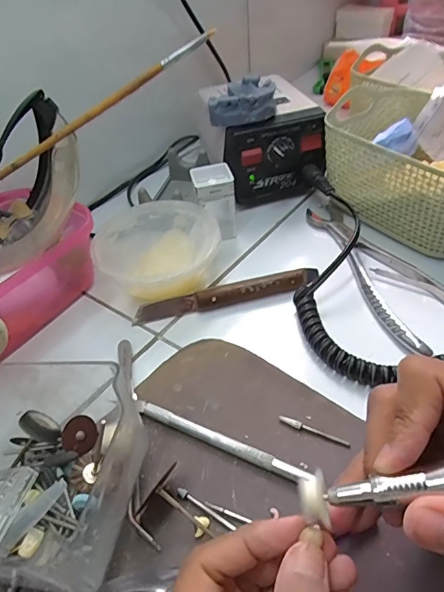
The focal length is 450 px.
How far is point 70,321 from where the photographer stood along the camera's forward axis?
0.379 metres

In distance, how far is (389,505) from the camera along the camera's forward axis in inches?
6.69

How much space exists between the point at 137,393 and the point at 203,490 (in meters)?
0.081

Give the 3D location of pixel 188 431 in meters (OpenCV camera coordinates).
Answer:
(-0.020, 0.083, 0.276)

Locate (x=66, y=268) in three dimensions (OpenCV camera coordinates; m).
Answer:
(-0.125, -0.022, 0.361)

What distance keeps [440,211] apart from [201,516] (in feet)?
0.896

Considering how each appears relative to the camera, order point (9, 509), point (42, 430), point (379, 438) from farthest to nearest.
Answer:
point (42, 430)
point (9, 509)
point (379, 438)

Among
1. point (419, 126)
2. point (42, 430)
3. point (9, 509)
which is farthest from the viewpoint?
point (419, 126)

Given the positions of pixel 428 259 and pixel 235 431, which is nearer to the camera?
pixel 235 431

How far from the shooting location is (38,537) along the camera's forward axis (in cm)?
22.8

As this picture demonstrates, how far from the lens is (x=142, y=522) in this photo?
0.795 ft

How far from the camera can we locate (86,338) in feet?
1.181

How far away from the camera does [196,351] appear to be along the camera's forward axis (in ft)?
1.068

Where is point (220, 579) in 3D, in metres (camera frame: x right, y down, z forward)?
(-0.001, 0.111, 0.175)

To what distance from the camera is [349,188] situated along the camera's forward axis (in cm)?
40.6

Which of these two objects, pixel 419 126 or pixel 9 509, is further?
pixel 419 126

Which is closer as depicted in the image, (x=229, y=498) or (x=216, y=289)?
(x=229, y=498)

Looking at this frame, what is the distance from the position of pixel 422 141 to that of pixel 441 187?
0.477ft

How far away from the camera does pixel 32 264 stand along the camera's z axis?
335mm

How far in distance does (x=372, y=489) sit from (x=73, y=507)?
150 mm

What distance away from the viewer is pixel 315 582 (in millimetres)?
164

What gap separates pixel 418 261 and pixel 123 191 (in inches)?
12.29
